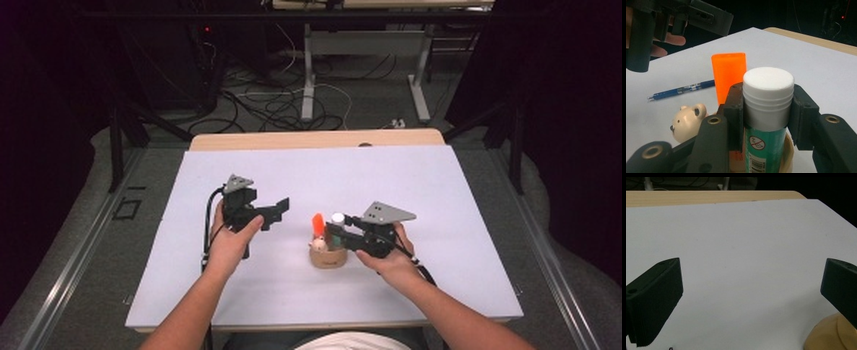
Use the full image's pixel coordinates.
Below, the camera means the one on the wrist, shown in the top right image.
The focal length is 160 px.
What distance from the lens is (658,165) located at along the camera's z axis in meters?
0.052

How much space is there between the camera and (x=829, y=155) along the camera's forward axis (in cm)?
5.4

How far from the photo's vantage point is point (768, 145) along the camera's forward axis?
88 mm

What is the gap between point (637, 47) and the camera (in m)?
0.205

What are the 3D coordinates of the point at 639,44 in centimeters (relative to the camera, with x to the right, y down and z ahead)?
(-12.8, -5.2, 20.4)

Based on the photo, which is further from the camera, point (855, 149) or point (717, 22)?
point (717, 22)

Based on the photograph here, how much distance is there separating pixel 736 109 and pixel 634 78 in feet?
1.264

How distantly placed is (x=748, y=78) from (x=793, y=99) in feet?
0.087

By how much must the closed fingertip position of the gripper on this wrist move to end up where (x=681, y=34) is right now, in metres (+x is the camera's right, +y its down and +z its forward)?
(-0.102, -0.082, 0.118)

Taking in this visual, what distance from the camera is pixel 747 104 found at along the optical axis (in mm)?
83

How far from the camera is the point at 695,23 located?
154 mm

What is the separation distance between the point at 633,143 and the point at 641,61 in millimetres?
112

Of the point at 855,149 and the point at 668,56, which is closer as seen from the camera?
the point at 855,149

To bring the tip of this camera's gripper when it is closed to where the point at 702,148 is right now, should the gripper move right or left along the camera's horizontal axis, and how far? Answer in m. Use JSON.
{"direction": "left", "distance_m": 0.029}

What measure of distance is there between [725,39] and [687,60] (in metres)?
0.151

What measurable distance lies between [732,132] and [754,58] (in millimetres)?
320

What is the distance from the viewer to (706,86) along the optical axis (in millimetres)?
302

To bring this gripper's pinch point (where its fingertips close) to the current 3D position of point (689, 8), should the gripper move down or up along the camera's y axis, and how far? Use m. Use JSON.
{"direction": "up", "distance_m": 0.077}

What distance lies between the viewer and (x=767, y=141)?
0.284 ft

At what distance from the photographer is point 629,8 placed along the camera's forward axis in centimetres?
20.6

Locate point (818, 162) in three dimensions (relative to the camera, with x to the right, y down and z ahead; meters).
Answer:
(0.034, 0.034, 0.067)

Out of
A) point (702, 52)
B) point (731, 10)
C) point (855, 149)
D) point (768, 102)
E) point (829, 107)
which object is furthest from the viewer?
point (731, 10)

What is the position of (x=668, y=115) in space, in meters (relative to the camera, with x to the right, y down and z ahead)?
(-0.115, 0.047, 0.256)

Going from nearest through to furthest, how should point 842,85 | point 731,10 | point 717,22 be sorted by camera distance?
point 717,22
point 842,85
point 731,10

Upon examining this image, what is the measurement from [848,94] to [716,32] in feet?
0.731

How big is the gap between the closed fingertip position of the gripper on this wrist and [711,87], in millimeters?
206
